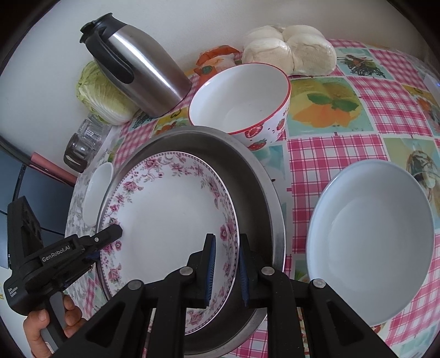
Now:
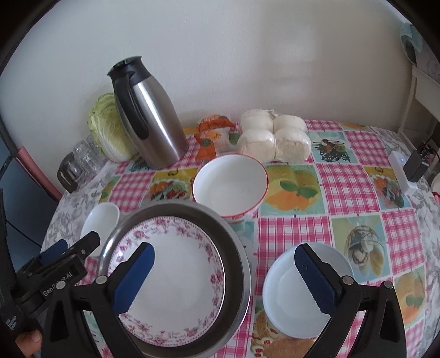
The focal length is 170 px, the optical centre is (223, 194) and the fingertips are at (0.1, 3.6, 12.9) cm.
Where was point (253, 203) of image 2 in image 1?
[273, 109]
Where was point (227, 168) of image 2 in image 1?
[232, 83]
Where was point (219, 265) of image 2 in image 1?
[228, 208]
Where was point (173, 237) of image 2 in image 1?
[169, 181]
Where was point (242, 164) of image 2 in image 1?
[251, 75]
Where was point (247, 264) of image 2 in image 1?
[277, 201]
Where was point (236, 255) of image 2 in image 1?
[256, 184]
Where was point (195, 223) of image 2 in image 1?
[191, 153]
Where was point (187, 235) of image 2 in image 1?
[186, 173]
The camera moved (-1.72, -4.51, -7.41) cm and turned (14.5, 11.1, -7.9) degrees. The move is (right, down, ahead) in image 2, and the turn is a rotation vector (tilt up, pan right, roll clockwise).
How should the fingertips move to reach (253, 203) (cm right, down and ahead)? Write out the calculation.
Same point in image 1: (273, 109)
Lens distortion: too large to triangulate
Estimated depth ≈ 26.8 cm
Right of the camera ≈ 4.9 cm
Down from the camera ≈ 1.4 cm
Offset = (right, down, depth) - fingertips = (4.9, 1.4, 26.8) - (0.1, 3.6, 12.9) = (4.8, -2.2, 13.9) cm
Between the fingers? no
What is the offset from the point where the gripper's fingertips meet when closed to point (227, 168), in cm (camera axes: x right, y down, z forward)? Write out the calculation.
Same point in image 1: (232, 83)
Lens distortion: too large to triangulate
Estimated depth ≈ 28.8 cm
Right of the camera = (x - centre x) · depth / focal length = (227 - 223) · 28.8 / 170 = 0.7 cm
Down from the camera = (y - centre y) · depth / focal length = (168 - 194) · 28.8 / 170 = -4.4 cm
Offset = (right, down, depth) - fingertips = (0.7, -4.4, 28.8) - (0.1, 3.6, 12.9) = (0.6, -8.0, 15.9) cm
Between the fingers? no
